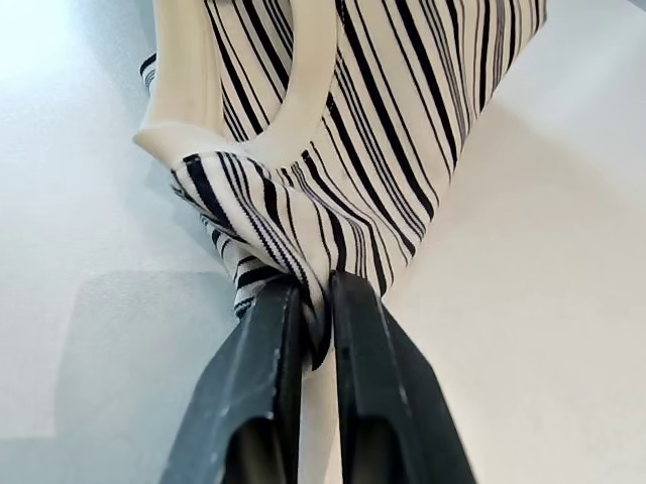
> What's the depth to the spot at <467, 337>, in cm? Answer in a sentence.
The picture puts the spot at <467, 337> at a depth of 12.1 centimeters.
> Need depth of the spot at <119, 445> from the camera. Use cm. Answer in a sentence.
The spot at <119, 445> sits 8.4 centimeters from the camera.
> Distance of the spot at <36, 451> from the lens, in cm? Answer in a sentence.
The camera sees the spot at <36, 451> at a depth of 7.9 centimeters.
